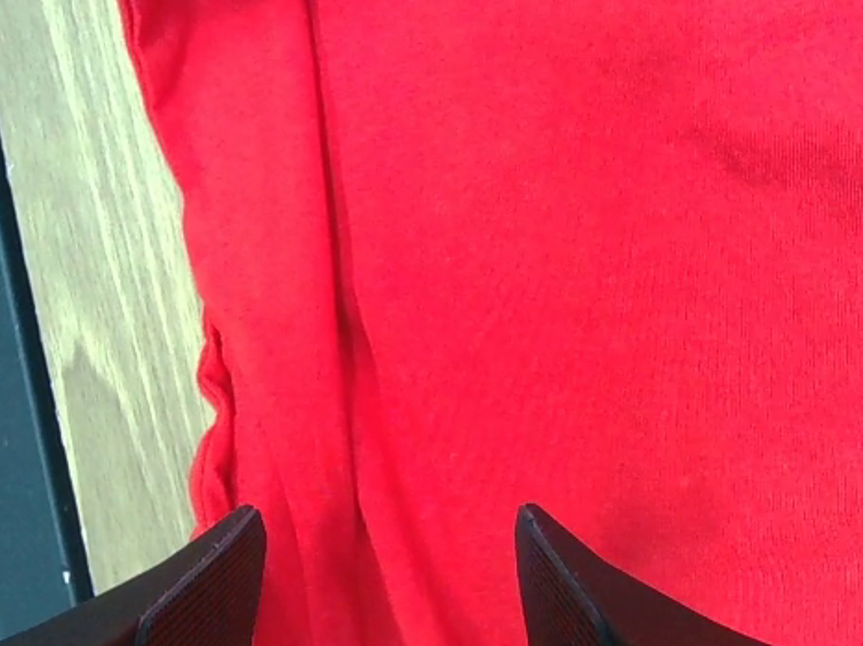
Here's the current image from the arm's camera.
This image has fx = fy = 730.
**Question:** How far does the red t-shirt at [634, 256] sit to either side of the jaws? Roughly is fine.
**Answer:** right: 6 centimetres

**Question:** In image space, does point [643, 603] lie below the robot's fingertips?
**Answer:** yes

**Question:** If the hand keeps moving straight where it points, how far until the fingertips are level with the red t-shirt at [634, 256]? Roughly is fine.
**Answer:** 6 centimetres

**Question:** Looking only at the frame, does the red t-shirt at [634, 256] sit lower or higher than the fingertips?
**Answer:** higher

